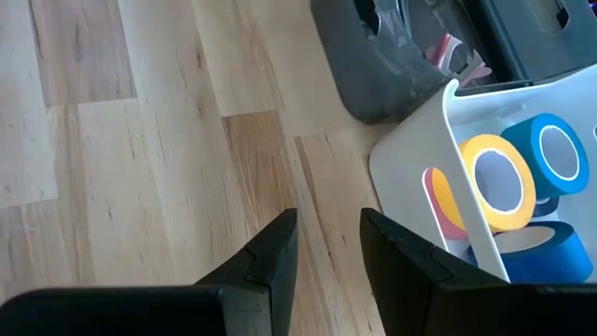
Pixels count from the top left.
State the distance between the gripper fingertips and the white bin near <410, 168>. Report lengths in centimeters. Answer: The gap between the jaw tips and the white bin near <410, 168> is about 8.5 cm.
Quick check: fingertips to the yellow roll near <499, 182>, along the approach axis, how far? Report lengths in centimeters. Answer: The forward offset of the yellow roll near <499, 182> from the gripper's fingertips along the gripper's pointing direction is 7.9 cm.
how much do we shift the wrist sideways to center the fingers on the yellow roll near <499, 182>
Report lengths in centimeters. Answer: The sideways correction needed to align the end effector with the yellow roll near <499, 182> is 11.3 cm to the right.
